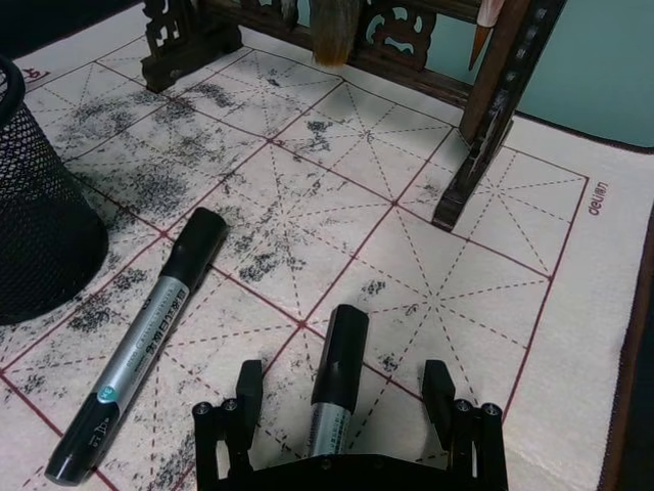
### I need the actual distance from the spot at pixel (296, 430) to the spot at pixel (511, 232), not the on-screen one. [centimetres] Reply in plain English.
Roughly 16.6 cm in a straight line.

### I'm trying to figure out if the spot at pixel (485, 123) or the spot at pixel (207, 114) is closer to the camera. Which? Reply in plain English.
the spot at pixel (485, 123)

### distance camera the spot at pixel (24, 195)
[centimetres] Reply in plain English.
It's 16.6 cm away.

